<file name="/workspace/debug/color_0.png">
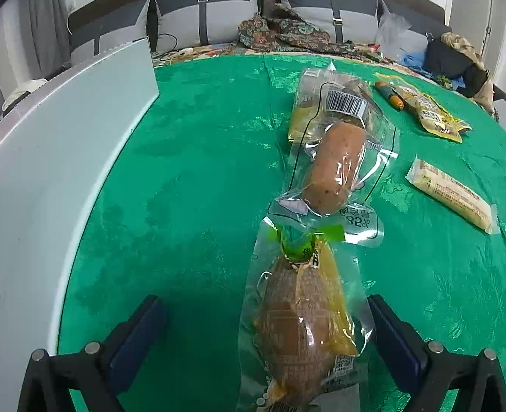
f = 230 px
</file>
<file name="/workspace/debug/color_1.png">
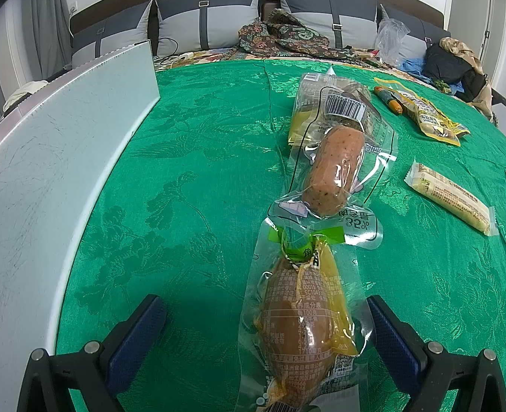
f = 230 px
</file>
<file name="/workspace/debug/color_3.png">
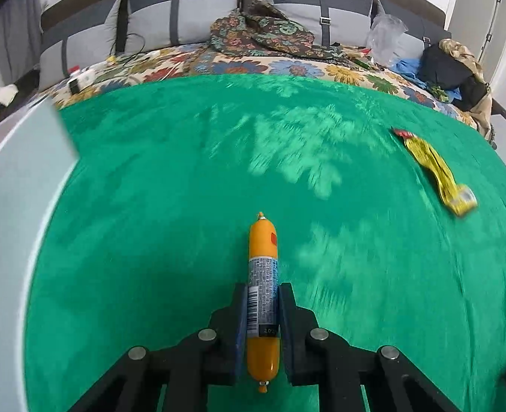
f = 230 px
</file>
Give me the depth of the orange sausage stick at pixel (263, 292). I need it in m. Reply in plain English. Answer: Its depth is about 0.106 metres.
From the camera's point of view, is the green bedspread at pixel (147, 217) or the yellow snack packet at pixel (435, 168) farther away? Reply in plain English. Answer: The yellow snack packet is further away.
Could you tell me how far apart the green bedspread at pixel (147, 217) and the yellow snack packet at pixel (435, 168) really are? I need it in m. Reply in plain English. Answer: Looks like 0.330 metres.
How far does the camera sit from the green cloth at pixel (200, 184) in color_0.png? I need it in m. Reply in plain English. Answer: Approximately 0.169 metres.
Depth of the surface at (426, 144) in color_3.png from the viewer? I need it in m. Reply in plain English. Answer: 0.244 metres.
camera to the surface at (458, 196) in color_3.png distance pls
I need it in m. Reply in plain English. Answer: Its depth is about 0.192 metres.
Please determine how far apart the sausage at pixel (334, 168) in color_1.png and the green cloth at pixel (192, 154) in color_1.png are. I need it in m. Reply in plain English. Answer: Straight line: 0.125 metres.
